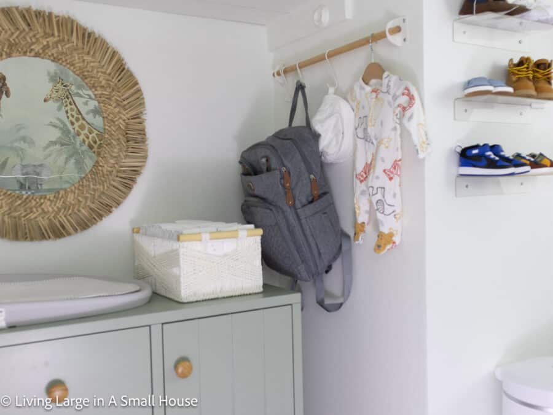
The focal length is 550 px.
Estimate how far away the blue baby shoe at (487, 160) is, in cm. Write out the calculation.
Opposite edges: (458, 169), (514, 169)
Actual size across the line of sight ≈ 16.3 cm
Size in pixels = 514 - 458 = 56 px
Depth = focal length · actual size / size in pixels = 550 · 16.3 / 56 = 160.1 cm
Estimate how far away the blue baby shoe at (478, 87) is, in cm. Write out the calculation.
Opposite edges: (462, 90), (493, 86)
Actual size across the line of sight ≈ 8.7 cm
Size in pixels = √((493 - 462)² + (90 - 86)²) = 31 px
Depth = focal length · actual size / size in pixels = 550 · 8.7 / 31 = 154.4 cm
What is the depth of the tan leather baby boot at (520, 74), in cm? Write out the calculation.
Opposite edges: (521, 56), (521, 96)
Actual size across the line of sight ≈ 12.1 cm
Size in pixels = 96 - 56 = 40 px
Depth = focal length · actual size / size in pixels = 550 · 12.1 / 40 = 166.4 cm
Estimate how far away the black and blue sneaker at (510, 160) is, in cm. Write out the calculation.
Opposite edges: (490, 145), (528, 172)
Actual size across the line of sight ≈ 13.5 cm
Size in pixels = √((528 - 490)² + (172 - 145)²) = 47 px
Depth = focal length · actual size / size in pixels = 550 · 13.5 / 47 = 158.0 cm
